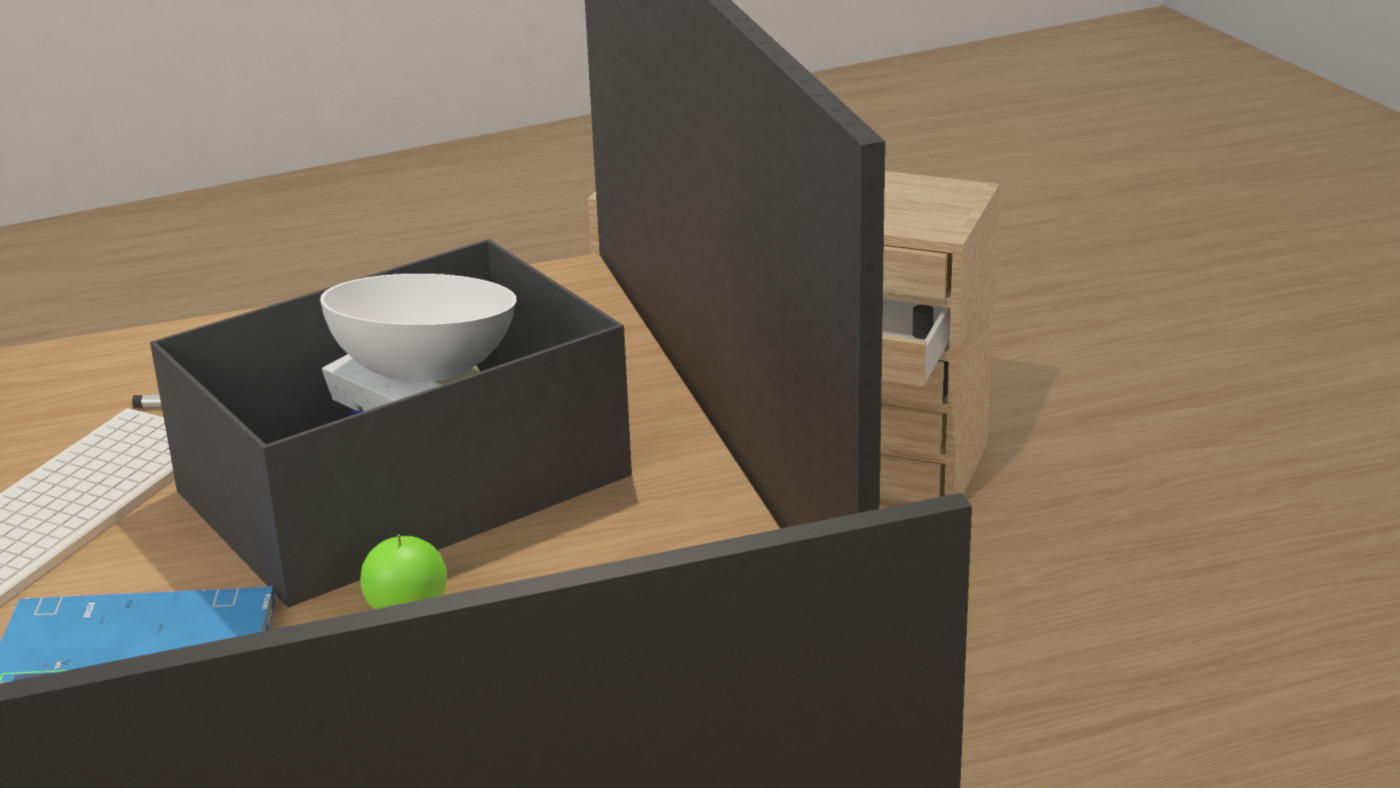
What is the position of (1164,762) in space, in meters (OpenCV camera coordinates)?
(0.674, 0.535, 2.943)

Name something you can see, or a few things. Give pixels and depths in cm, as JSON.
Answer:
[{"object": "bowl", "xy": [418, 305], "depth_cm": 206.2}]

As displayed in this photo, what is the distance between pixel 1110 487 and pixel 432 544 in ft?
6.376

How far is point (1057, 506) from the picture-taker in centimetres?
355.9

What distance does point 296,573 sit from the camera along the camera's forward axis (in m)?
1.853

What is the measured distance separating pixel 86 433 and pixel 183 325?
0.256m

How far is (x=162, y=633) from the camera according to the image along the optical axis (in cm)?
180.3

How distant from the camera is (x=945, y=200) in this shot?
11.331 feet

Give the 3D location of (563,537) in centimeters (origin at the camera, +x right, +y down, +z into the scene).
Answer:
(-13.1, 13.8, 195.3)

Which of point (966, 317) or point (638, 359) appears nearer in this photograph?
point (638, 359)

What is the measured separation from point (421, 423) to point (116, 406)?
1.668 ft

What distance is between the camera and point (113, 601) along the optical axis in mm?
1849

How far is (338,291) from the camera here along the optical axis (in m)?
2.007

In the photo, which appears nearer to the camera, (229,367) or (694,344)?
(229,367)

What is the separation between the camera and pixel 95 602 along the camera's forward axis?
184.8 centimetres

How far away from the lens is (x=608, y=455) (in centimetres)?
202.2

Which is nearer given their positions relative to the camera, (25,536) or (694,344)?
(25,536)

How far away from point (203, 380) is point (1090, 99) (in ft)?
12.080
